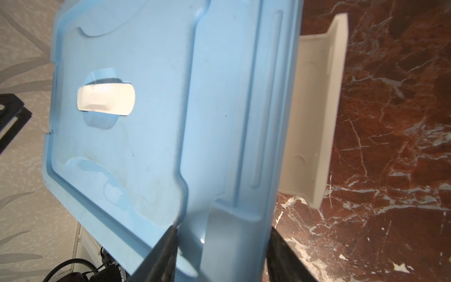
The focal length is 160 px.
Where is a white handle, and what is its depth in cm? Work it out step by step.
Position in the image: (110, 98)
Edge pixels: (104, 112), (107, 83)
Span in the image = √((107 − 104)² + (112 − 83)²) = 29 px
True span ≈ 2.5 cm
Distance from the camera = focal length × true span / span in the image = 160 × 2.5 / 29 = 13.8 cm
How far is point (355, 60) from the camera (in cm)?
19.5
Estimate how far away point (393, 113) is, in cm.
17.7
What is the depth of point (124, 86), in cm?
13.3
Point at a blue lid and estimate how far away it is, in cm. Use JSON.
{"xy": [182, 162], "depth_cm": 9.7}
